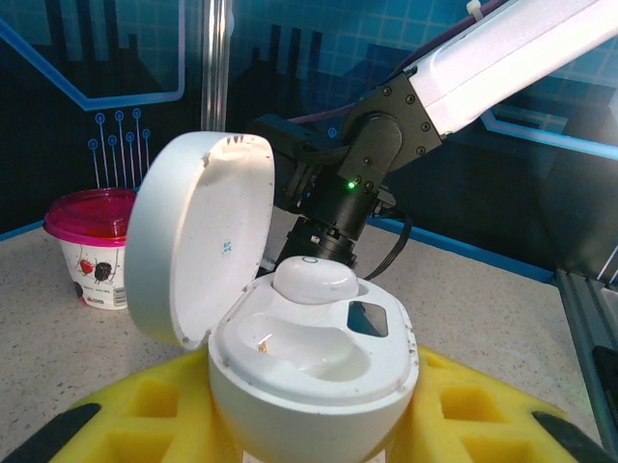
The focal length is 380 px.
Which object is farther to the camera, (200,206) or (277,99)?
(277,99)

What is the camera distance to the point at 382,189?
0.316m

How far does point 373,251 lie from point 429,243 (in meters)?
0.150

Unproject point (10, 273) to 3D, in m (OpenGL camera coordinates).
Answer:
(-0.346, -0.049, -0.431)

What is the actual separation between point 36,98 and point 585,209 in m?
0.835

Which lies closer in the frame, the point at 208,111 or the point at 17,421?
the point at 17,421

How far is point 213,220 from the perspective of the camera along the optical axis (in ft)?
0.273

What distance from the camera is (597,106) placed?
54.7 centimetres

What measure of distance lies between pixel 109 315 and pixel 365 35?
58.6 cm

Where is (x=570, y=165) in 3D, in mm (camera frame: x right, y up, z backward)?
(413, 104, -588)

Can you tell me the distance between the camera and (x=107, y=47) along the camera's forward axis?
572mm

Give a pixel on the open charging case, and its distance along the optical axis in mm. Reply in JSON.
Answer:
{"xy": [309, 381], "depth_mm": 57}

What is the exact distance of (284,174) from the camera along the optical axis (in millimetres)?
311

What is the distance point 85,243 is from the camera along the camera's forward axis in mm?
346

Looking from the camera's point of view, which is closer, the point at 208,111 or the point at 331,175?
the point at 331,175

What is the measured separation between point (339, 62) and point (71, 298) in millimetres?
566

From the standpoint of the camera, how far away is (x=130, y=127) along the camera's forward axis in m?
0.659

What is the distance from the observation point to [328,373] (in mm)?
63
